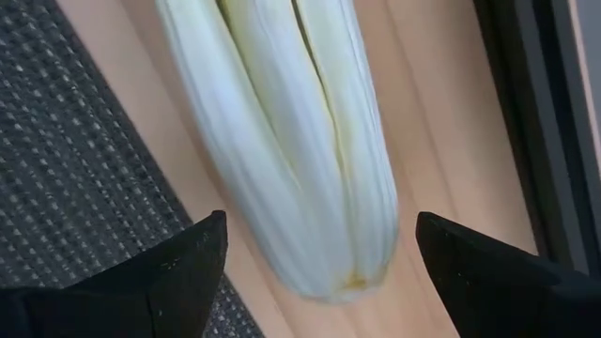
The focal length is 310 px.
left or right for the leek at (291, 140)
Left.
